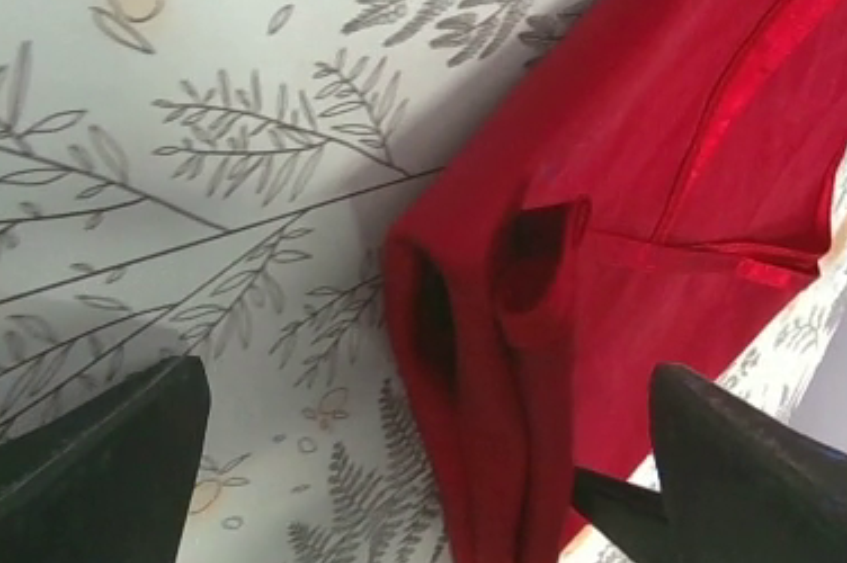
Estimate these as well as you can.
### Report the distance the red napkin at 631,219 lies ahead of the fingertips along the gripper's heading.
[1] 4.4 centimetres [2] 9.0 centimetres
2

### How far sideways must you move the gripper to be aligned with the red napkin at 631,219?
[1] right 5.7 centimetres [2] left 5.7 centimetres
1

